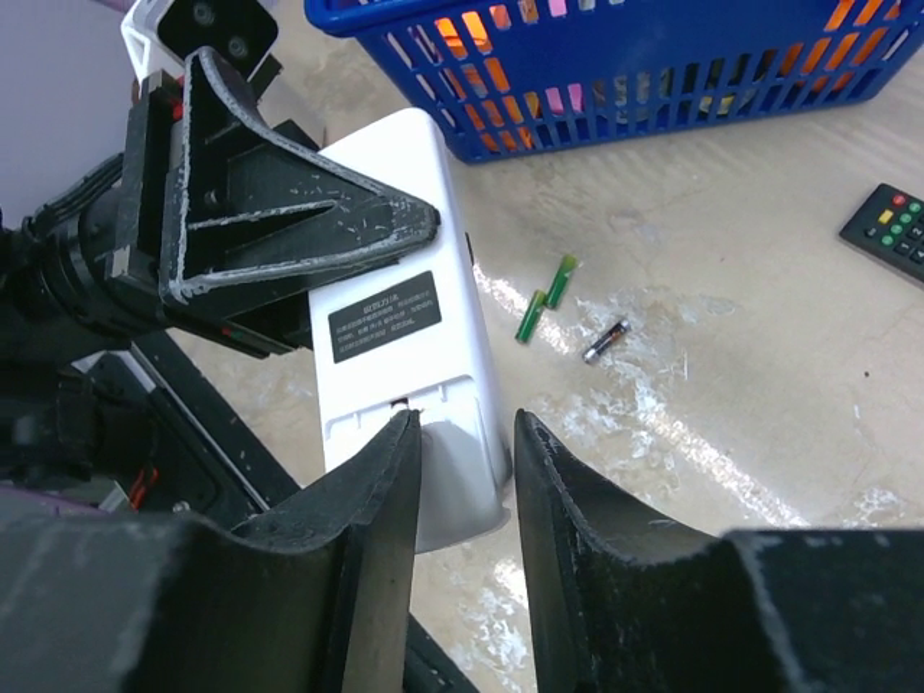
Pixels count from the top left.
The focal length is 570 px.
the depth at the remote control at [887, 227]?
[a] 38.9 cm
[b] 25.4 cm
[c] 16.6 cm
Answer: [a] 38.9 cm
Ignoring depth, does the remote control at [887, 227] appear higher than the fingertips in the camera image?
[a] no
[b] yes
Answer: [b] yes
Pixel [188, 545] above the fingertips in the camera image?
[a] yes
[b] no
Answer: [b] no
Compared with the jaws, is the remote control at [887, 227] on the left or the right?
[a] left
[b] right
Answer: [b] right
